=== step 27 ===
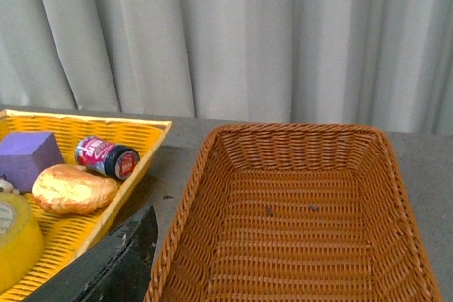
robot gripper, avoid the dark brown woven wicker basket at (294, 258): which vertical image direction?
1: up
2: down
1
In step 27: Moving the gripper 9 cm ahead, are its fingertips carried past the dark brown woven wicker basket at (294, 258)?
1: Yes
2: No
2
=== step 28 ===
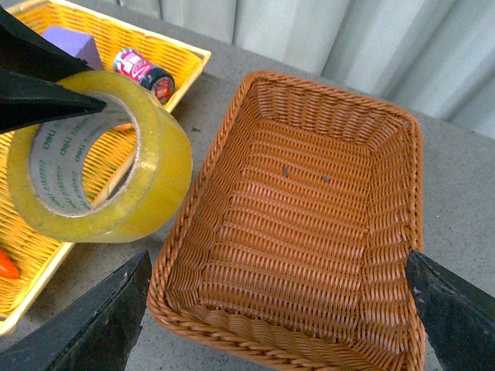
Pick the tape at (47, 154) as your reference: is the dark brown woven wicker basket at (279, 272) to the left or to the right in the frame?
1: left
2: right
2
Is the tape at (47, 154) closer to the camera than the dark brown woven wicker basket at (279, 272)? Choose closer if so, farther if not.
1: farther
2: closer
2
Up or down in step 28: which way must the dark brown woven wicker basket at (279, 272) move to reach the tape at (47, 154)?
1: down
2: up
2
